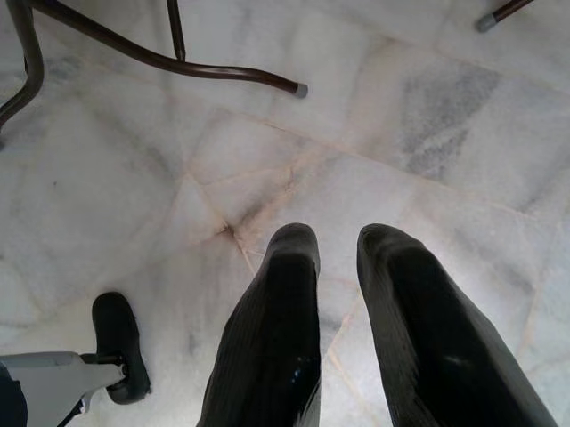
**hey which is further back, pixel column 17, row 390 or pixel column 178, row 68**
Pixel column 178, row 68.

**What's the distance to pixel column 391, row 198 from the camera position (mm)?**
675 mm.

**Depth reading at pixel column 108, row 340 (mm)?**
622 mm.

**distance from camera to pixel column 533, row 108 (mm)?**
689 mm.

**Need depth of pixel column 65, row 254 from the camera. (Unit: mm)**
693 mm.

